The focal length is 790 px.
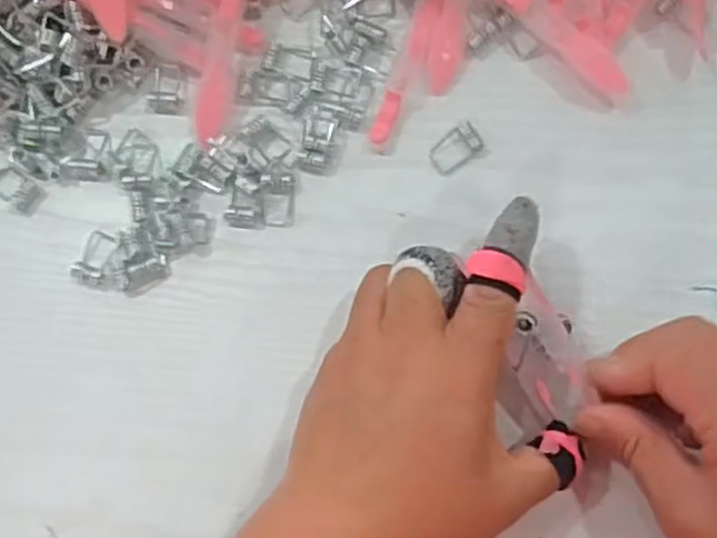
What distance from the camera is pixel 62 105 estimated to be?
36.8 cm

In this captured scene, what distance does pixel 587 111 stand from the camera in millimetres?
336

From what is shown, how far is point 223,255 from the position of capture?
1.151 feet

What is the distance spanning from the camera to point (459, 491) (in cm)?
26.5

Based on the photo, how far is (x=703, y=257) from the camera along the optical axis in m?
0.315

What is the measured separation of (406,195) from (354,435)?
11.7 centimetres

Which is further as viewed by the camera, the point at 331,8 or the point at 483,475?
the point at 331,8

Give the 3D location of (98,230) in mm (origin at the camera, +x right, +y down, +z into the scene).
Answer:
(-114, -17, 360)

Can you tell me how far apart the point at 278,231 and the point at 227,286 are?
3.2 centimetres

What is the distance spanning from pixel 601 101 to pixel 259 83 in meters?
0.153

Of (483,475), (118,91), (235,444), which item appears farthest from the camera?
(118,91)

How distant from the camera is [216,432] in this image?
0.336 meters

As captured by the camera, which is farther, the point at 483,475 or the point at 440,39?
the point at 440,39

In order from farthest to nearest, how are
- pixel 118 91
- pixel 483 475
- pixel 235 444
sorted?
pixel 118 91 → pixel 235 444 → pixel 483 475

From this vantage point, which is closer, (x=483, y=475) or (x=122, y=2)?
(x=483, y=475)

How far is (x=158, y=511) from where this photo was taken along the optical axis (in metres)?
0.335

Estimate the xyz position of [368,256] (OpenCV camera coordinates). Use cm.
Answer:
(0.5, -0.5, 34.1)

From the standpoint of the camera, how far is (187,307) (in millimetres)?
349

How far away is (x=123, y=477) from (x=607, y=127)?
0.837ft

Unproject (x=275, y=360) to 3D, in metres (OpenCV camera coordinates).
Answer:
(-0.035, 0.039, 0.337)

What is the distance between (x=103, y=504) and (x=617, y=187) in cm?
25.6

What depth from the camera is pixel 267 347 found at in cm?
33.9
